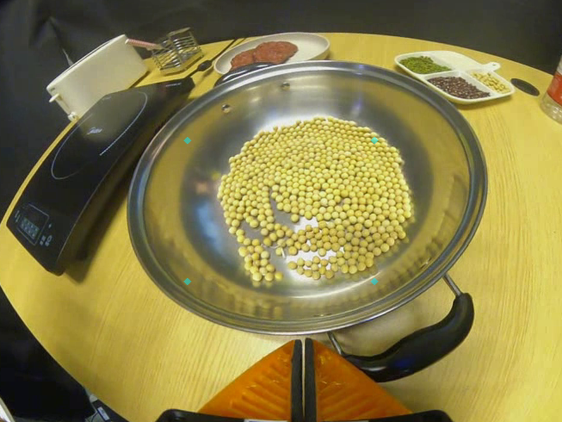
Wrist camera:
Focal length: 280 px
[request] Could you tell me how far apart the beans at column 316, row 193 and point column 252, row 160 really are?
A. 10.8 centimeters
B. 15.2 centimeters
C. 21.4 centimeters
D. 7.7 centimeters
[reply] D
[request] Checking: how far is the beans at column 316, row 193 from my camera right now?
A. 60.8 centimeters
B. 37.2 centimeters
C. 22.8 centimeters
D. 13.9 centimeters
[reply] C
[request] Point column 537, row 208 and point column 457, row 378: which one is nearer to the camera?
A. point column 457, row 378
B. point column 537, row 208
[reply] A
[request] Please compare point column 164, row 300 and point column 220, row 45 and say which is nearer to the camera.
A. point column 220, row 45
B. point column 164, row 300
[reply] B
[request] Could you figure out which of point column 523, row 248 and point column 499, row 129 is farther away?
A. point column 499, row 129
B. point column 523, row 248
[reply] A
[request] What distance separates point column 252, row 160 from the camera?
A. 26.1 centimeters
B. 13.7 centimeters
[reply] A
